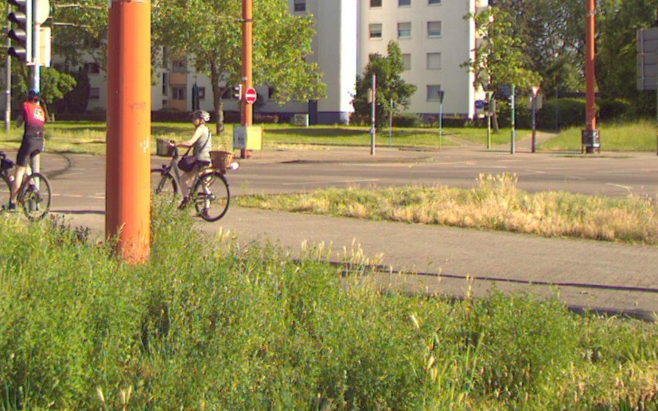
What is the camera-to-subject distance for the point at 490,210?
12.1m

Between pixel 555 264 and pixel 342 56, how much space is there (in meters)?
63.9

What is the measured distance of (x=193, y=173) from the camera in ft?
39.2

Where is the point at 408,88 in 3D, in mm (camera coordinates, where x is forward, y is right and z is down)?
(73685, 7026, -10367)

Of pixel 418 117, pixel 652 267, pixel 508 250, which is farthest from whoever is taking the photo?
pixel 418 117

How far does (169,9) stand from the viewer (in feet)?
167

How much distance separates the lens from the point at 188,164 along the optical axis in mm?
11945

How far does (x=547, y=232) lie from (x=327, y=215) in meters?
3.06

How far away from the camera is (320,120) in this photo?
66131mm

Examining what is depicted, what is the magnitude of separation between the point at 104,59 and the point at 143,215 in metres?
1.55

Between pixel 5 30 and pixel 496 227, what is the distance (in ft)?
25.7

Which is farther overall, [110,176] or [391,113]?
[391,113]

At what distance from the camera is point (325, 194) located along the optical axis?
45.9 ft

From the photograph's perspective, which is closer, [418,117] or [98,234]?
[98,234]

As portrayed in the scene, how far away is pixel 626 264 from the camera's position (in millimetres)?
8914

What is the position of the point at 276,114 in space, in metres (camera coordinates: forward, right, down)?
(73.42, -4.94, -8.16)

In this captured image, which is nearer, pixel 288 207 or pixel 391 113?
pixel 288 207

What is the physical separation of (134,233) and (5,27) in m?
6.11

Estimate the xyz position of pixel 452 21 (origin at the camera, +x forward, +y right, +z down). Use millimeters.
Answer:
(72006, 10761, -15901)

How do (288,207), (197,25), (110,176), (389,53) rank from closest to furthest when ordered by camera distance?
(110,176) → (288,207) → (197,25) → (389,53)

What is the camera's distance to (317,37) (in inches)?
2807

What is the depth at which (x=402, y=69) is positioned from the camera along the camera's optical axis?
7366 cm

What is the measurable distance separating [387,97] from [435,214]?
49.6 meters
